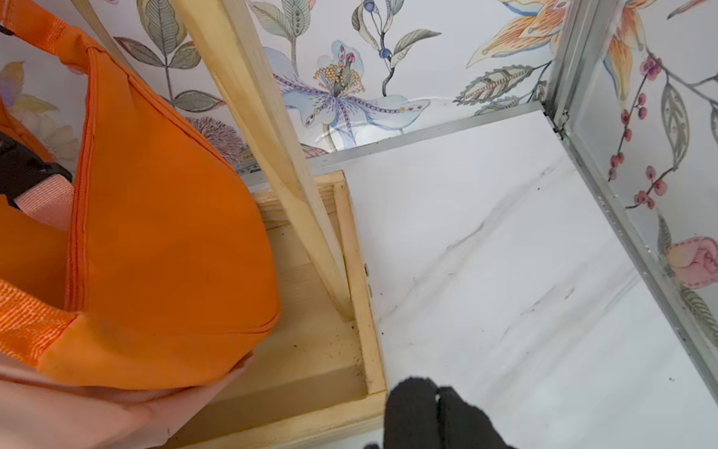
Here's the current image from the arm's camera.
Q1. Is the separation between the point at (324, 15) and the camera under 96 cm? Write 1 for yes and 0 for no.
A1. 1

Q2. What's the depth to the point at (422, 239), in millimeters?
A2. Around 435 mm.

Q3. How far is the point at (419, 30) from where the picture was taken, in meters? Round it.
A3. Around 0.46 m.

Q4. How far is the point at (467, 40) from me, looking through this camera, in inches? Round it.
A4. Around 19 in.

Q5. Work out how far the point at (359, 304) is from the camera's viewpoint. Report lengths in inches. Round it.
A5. Around 14 in.

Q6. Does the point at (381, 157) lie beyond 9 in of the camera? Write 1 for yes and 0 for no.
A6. 1

